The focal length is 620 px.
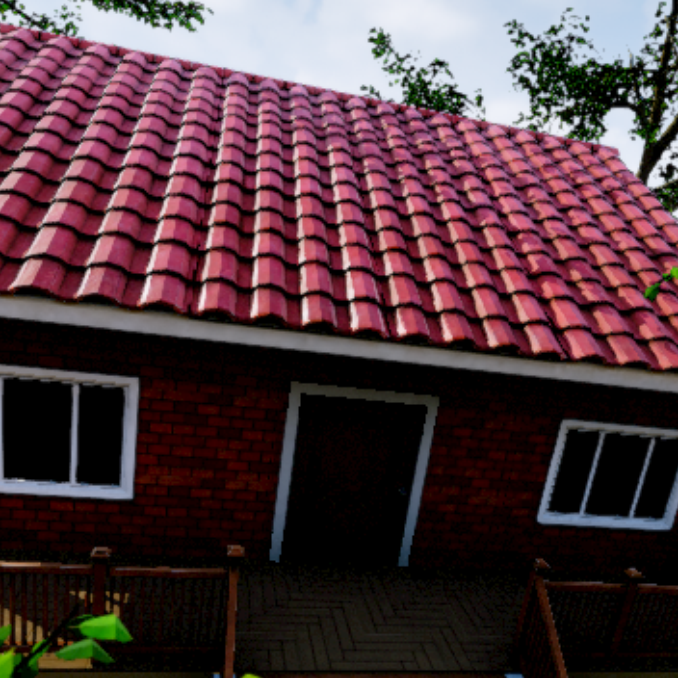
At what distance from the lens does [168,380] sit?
21.8 feet

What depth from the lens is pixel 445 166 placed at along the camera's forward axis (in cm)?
983

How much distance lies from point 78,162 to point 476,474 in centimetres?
597

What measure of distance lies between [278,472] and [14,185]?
4126 millimetres

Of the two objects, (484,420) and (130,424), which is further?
(484,420)

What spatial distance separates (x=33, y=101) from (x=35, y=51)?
6.37ft

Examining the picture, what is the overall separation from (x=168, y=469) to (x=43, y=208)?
3044 millimetres

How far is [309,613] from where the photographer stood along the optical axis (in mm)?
6182

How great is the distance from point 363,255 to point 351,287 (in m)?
0.66

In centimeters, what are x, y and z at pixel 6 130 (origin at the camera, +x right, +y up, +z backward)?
(-390, 240, -767)

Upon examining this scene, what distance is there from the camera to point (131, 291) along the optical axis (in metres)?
6.01

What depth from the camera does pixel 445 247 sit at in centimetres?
799

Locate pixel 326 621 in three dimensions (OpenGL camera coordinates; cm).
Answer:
(-13, -294, -609)

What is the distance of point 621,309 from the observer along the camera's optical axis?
772cm

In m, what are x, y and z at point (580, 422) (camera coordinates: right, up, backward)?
(3.00, -1.06, -7.56)

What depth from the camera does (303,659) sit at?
17.8 feet

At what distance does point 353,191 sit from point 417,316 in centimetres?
256

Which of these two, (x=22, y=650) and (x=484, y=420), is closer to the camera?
(x=22, y=650)

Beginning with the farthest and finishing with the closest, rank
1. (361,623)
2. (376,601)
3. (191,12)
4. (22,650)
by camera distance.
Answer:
(191,12)
(376,601)
(361,623)
(22,650)

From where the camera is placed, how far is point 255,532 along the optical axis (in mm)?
7099

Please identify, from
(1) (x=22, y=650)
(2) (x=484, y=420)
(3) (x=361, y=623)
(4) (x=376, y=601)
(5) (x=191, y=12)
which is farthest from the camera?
(5) (x=191, y=12)

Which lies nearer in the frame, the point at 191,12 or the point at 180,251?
the point at 180,251

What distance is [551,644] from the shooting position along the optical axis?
5.15m
